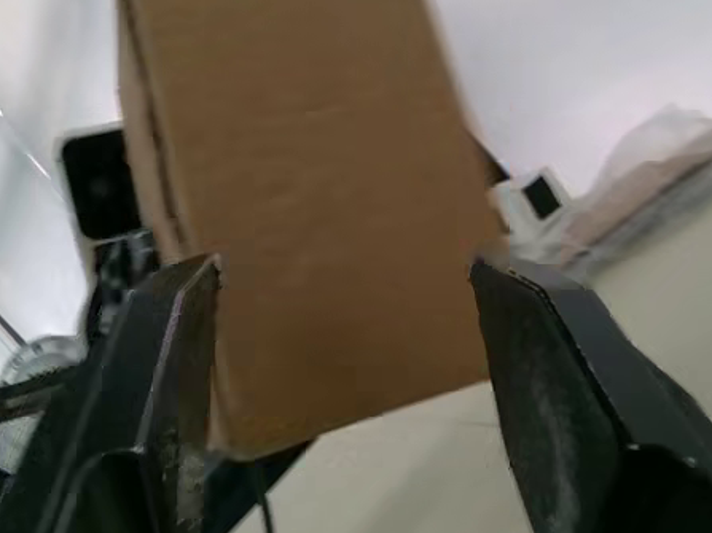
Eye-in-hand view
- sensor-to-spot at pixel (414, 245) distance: 4.6 inches.
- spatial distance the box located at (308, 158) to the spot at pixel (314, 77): 0.6 inches.
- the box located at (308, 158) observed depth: 4.5 inches.
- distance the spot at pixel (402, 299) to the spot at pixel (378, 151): 1.1 inches.
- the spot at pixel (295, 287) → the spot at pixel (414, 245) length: 0.9 inches.
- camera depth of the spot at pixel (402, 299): 4.5 inches.
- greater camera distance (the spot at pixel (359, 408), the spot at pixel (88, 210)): The spot at pixel (88, 210).
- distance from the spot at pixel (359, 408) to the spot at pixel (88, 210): 6.4 inches.
